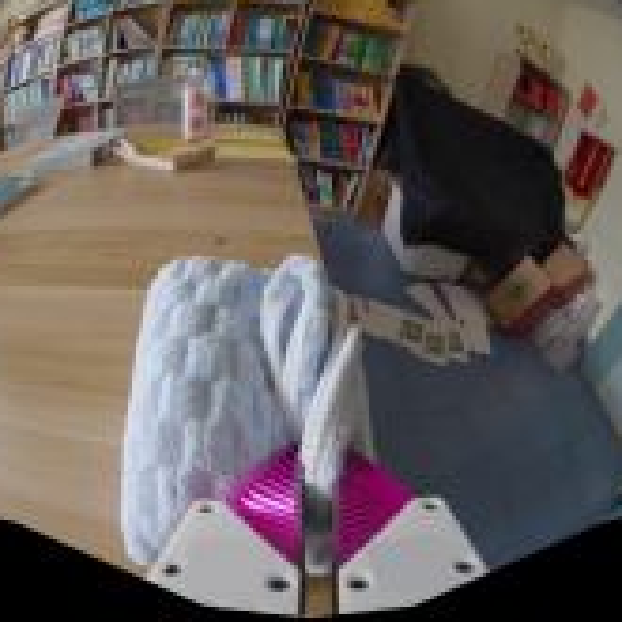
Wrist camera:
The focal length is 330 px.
The spot at pixel column 92, row 386 and the spot at pixel column 299, row 167: which is further from the camera?
Answer:
the spot at pixel column 299, row 167
Is the spot at pixel column 439, row 96 at less than 0.9 metres from the camera?
Answer:
no
depth of the spot at pixel column 578, row 401
Measure in m.
Answer:
~1.32 metres
